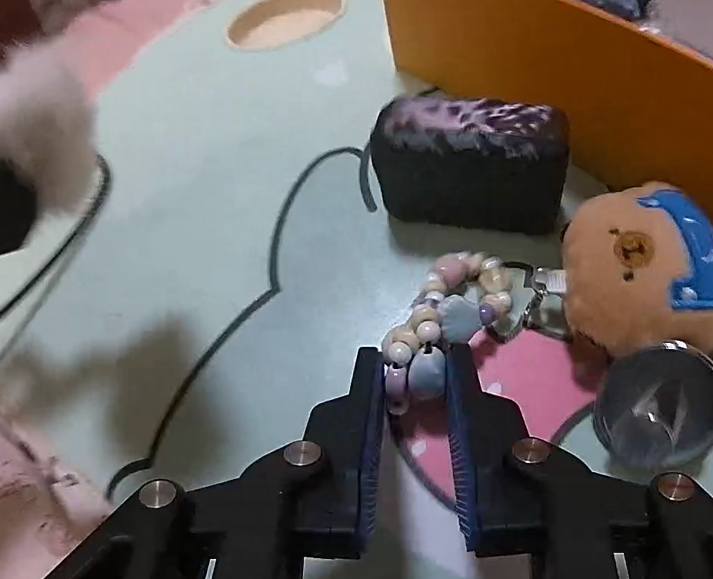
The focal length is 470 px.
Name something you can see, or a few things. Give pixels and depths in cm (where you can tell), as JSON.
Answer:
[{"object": "bead chain", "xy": [450, 307]}, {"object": "bear plush", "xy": [642, 277], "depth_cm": 9.9}]

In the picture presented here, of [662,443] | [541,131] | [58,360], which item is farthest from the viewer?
[58,360]

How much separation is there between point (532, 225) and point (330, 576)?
12.6cm

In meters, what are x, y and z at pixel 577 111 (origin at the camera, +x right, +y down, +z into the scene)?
(0.073, -0.059, 0.138)

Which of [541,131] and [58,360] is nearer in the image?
[541,131]

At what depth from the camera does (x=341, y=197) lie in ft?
0.59

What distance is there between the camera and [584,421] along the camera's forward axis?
0.386 feet

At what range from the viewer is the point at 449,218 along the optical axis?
158 millimetres

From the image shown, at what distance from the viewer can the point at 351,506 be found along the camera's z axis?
0.07 meters

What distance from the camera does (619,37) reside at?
0.10 metres

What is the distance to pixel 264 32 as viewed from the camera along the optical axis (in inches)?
10.25

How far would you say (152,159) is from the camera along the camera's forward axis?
0.21 meters

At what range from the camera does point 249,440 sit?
0.14m

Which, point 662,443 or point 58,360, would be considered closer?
point 662,443

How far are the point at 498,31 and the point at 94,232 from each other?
0.19m

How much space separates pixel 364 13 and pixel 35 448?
28.1 centimetres

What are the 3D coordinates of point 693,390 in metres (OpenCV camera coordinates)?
(0.079, 0.027, 0.091)
